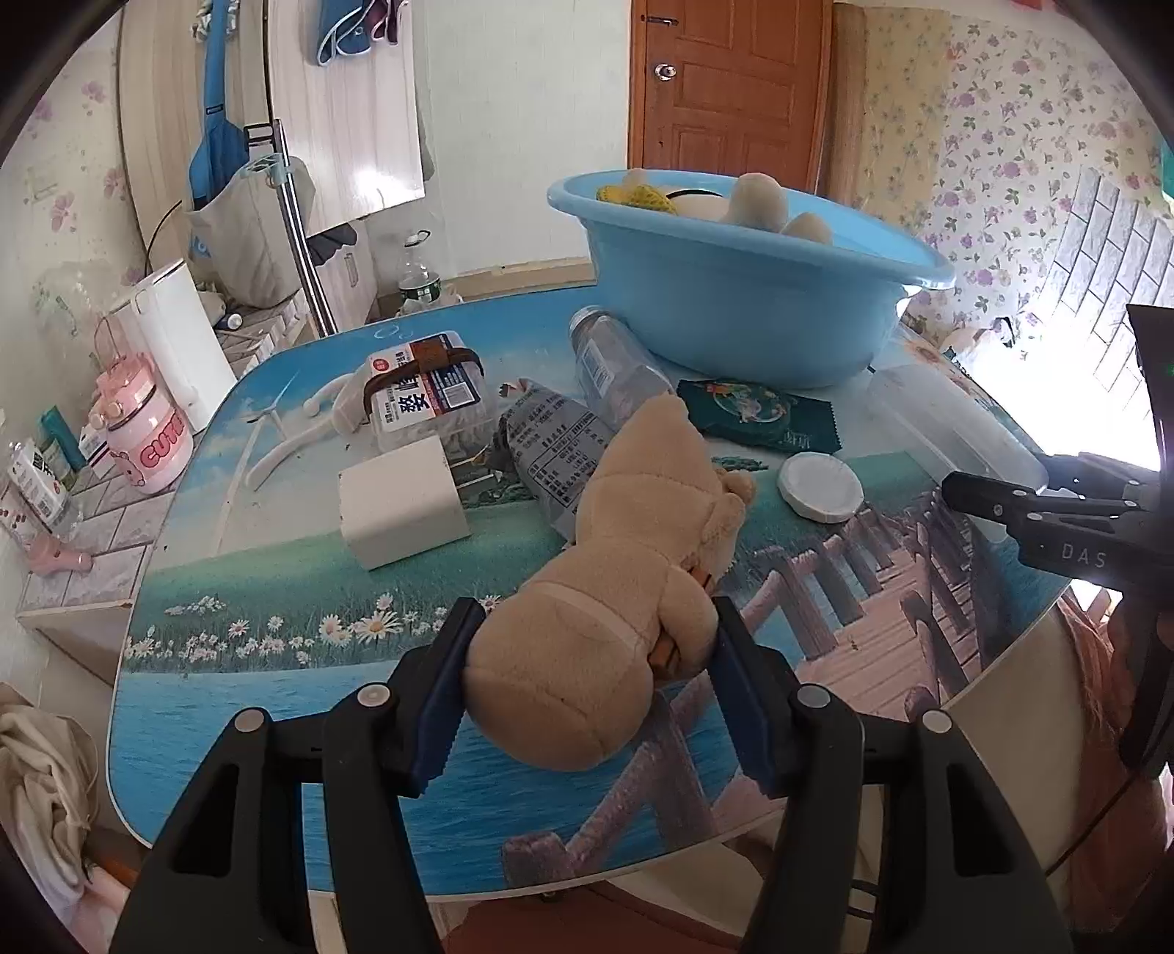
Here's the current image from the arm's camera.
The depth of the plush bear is 10.6 cm.
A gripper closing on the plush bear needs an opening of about 4.3 cm.
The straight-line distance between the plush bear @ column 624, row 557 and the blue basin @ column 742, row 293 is 13.8 cm.
